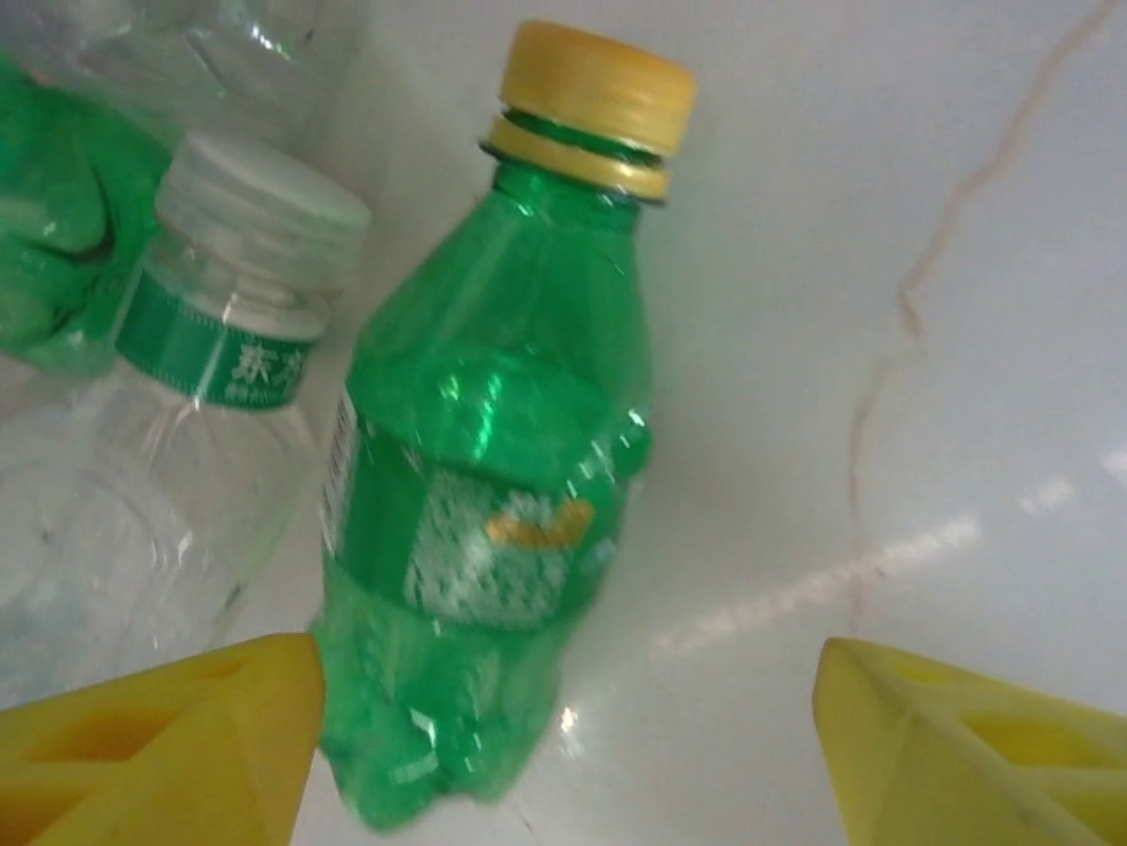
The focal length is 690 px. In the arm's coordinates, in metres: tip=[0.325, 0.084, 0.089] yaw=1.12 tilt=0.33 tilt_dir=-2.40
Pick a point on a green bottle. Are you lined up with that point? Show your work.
Green bottle: pixel (485, 531)
Spot straight below the gripper: (667, 464)
Offset right in the picture ≈ -0.020 m
Offset up in the picture ≈ 0.008 m, after correcting for the viewing angle (in raw pixels, the point is below the landing spot)
Picture right, in the arm's axes = (cos(yaw), sin(yaw)) = (cos(1.12), sin(1.12)) = (0.436, 0.900)
Picture up, in the arm's axes = (-sin(yaw), cos(yaw)) = (-0.900, 0.436)
Move = offset right × picture right + offset up × picture up = -0.020 × (0.436, 0.900) + 0.008 × (-0.900, 0.436) = (-0.016, -0.015) m
Goal = tip + move = (0.325, 0.084) + (-0.016, -0.015) = (0.309, 0.069) m
Length of the move = √((-0.016)² + (-0.015)²) = 0.022 m
Lined up (within 0.02 m)? 0.022 ≥ 0.02, so no
